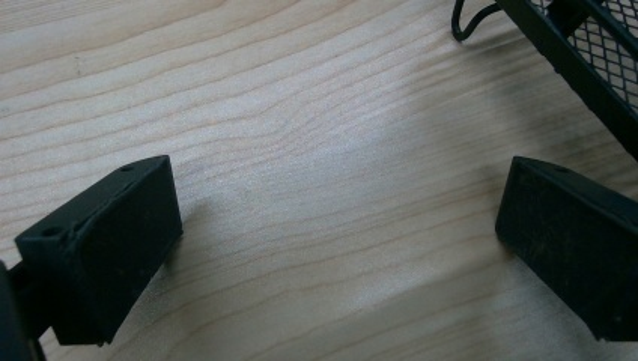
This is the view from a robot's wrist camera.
From the camera's point of view, which is nearer: the spot at pixel (223, 81) or the spot at pixel (270, 324)?
(1) the spot at pixel (223, 81)
(2) the spot at pixel (270, 324)
2

is the spot at pixel (298, 68) more distant from the lens than the spot at pixel (590, 304)
(1) No
(2) Yes
2

how far away is the spot at pixel (235, 212) from the camera in this shot
(1) 10 centimeters
(2) 5 centimeters
1

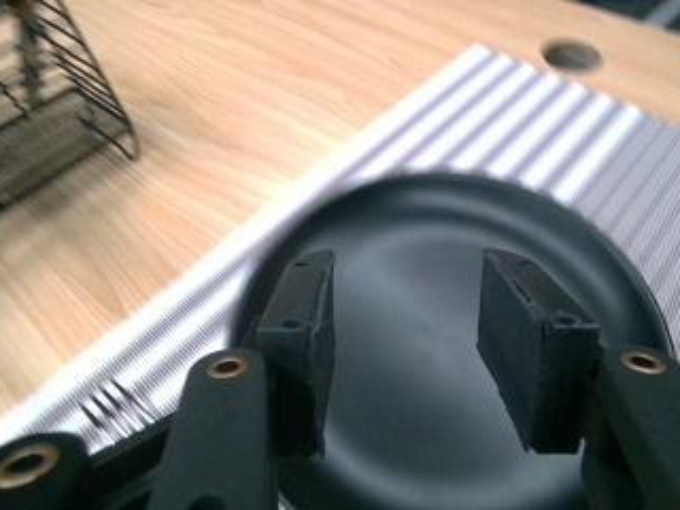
From the camera's point of view, which is nearer: the spot at pixel (579, 71) or the spot at pixel (173, 402)?
(1) the spot at pixel (579, 71)
(2) the spot at pixel (173, 402)
2

is the spot at pixel (615, 92) more distant from the lens than the spot at pixel (372, 307)
(1) No
(2) Yes
2

how far away is the spot at pixel (273, 368) from the camera in this shot
(1) 2 centimeters
(2) 7 centimeters
(3) 4 centimeters
(4) 1 centimeter
2

